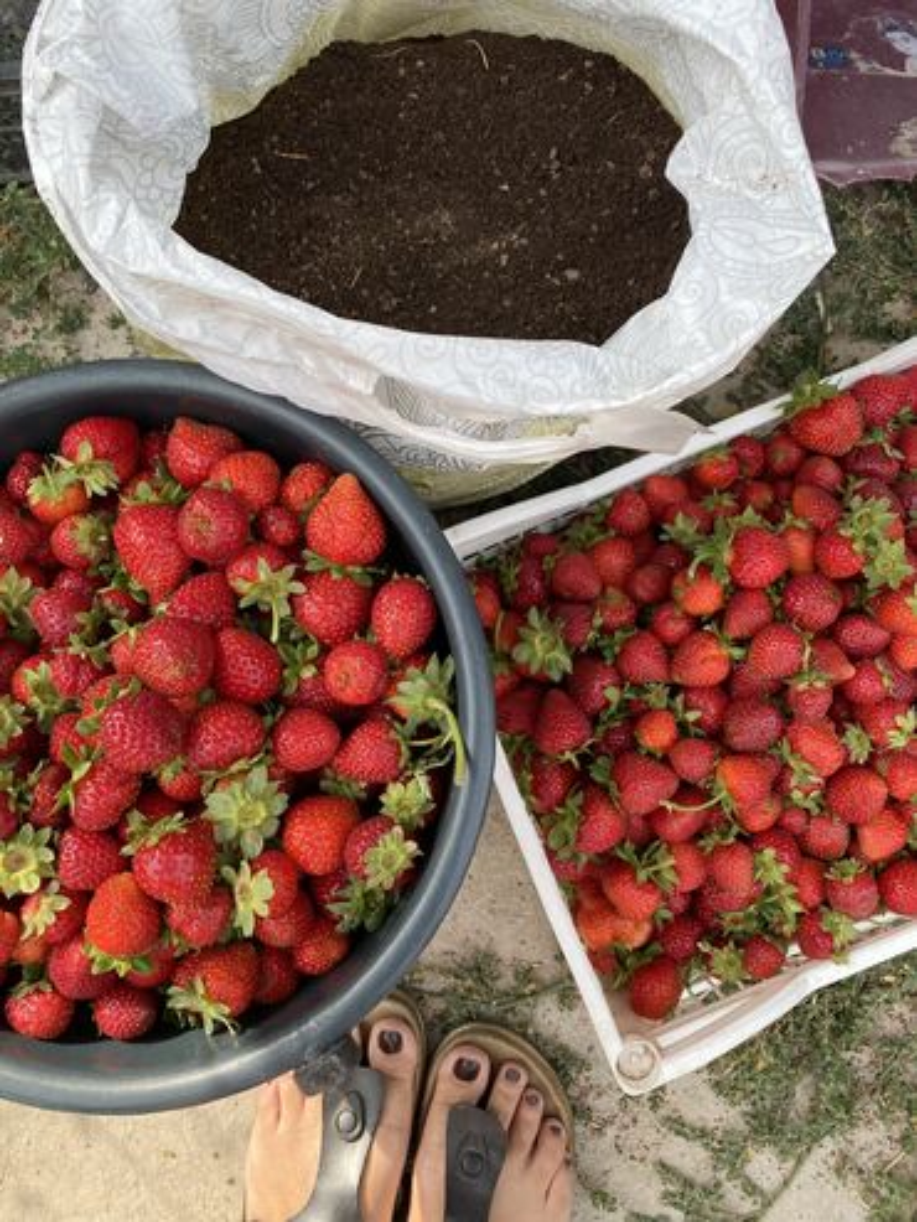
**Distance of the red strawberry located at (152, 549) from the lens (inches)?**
29.9

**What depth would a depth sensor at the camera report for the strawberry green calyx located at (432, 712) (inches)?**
29.7

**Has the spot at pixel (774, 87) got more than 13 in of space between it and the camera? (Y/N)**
Y.

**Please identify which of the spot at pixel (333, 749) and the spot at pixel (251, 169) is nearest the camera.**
spot at pixel (333, 749)

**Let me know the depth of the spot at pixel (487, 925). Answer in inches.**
41.8

